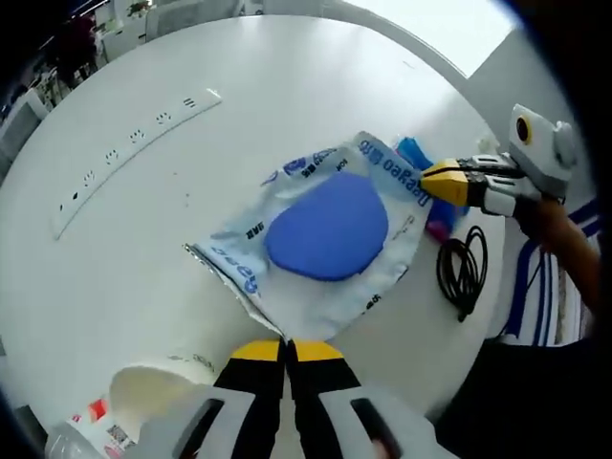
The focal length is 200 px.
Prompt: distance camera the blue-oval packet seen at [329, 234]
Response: Around 170 mm.

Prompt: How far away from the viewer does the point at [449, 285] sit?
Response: Around 210 mm.

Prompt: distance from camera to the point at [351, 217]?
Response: Around 177 mm.

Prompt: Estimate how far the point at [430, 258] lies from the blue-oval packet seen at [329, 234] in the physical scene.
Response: Around 154 mm.

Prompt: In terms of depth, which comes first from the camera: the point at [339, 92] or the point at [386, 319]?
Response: The point at [386, 319].

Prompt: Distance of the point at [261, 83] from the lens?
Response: Around 242 mm.

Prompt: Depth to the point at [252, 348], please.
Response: Around 95 mm.

